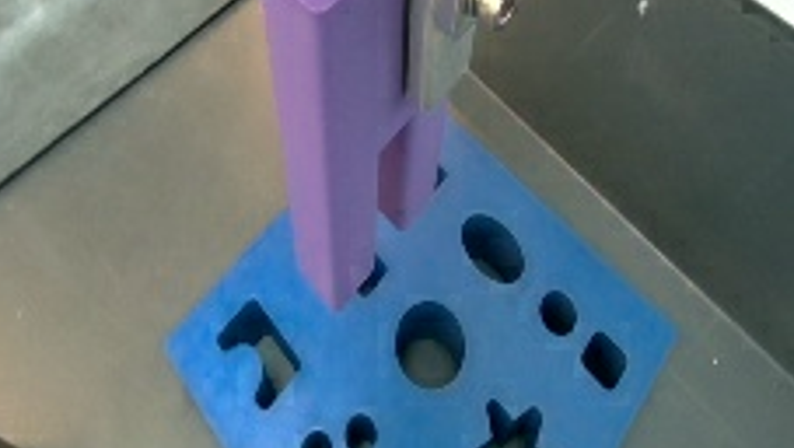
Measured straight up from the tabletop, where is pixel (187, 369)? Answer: about 5.0 centimeters
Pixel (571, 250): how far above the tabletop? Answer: about 4.9 centimeters
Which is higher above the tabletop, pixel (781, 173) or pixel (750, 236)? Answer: pixel (781, 173)
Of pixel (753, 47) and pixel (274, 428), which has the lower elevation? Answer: pixel (274, 428)
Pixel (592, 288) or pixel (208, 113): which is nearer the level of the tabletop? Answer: pixel (208, 113)
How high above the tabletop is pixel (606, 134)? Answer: about 3.5 centimeters
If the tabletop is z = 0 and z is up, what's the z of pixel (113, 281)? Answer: about 0.0 centimeters
